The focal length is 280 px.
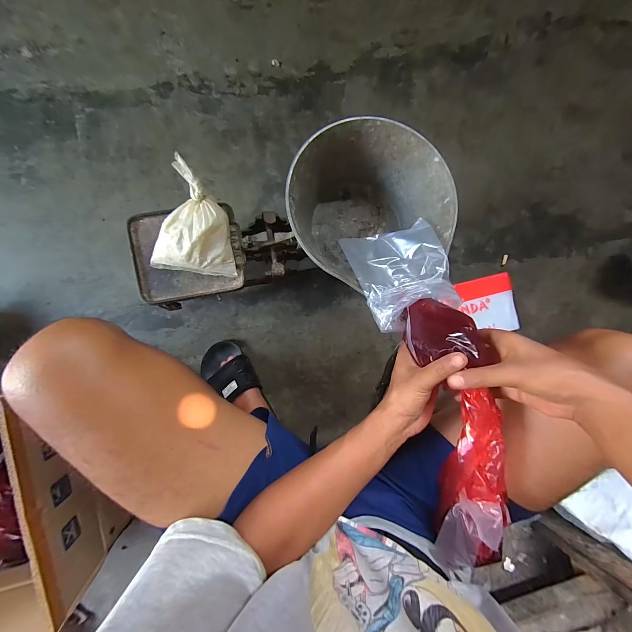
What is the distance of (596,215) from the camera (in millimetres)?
748

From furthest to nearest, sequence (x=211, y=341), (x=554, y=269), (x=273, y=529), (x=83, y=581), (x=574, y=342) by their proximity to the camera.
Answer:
(x=554, y=269), (x=211, y=341), (x=83, y=581), (x=574, y=342), (x=273, y=529)

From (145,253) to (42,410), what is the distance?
0.316 meters

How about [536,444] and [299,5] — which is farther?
[299,5]

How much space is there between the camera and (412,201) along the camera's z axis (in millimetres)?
476

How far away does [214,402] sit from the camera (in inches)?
13.47

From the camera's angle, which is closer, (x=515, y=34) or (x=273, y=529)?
(x=273, y=529)

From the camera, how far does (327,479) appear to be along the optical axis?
12.65 inches

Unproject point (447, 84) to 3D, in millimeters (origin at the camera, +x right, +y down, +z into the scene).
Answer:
(353, -624, 740)

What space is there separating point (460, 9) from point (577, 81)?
0.405 m

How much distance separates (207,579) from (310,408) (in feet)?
1.371

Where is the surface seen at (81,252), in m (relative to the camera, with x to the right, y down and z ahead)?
(-0.514, -0.139, 0.602)

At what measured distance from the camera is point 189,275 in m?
0.485

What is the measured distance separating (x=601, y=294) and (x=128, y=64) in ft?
4.363

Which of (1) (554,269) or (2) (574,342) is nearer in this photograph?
(2) (574,342)

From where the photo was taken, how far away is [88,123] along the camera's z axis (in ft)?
2.025

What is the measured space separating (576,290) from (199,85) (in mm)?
1113

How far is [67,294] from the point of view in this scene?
603 mm

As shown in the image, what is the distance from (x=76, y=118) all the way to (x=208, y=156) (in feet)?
0.947

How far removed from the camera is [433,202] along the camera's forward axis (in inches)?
17.30

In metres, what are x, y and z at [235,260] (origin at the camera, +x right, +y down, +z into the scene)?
(-0.143, -0.099, 0.488)

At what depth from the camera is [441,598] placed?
232mm

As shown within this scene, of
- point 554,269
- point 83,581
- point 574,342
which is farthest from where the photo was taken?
point 554,269
